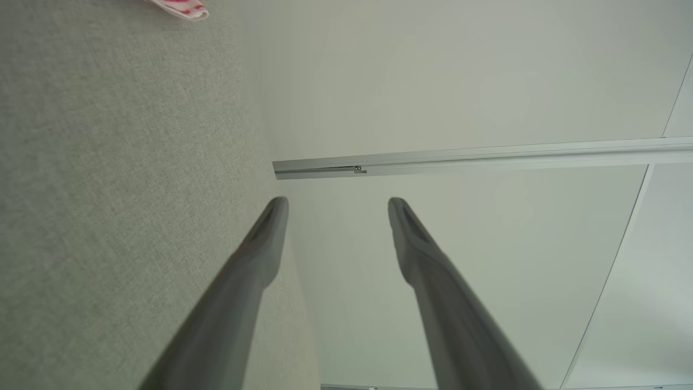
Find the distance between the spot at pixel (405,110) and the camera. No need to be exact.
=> 657 mm
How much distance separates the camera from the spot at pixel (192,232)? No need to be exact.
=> 209 mm
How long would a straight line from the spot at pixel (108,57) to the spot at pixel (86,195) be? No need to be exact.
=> 82 mm
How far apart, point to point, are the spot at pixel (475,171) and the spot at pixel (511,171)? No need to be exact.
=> 97 mm
